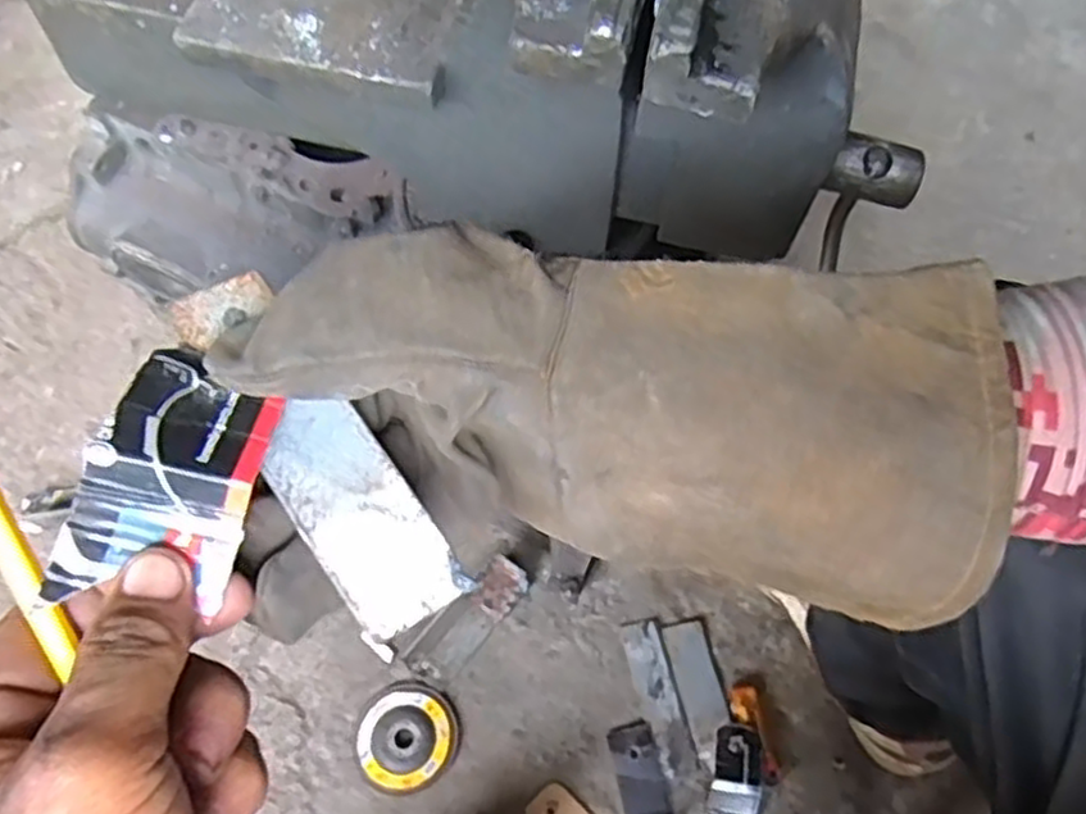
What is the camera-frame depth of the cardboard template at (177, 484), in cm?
24.2
